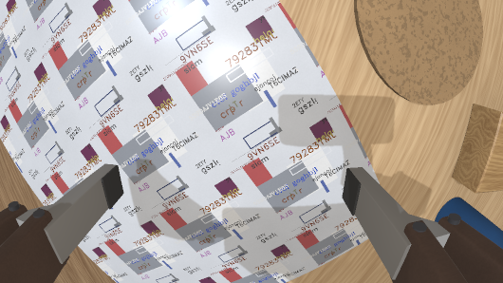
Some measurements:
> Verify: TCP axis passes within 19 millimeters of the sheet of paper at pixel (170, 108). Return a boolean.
False
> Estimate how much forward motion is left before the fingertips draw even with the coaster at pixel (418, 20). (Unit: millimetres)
26 millimeters
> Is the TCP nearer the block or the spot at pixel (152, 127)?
The spot at pixel (152, 127)
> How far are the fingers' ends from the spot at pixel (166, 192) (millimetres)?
49 millimeters
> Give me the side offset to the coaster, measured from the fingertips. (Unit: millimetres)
101 millimeters right
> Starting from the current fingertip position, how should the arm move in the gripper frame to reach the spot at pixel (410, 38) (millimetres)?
96 millimeters right, then 68 millimeters up, then 25 millimeters forward
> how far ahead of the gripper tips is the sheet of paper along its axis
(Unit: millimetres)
24 millimeters
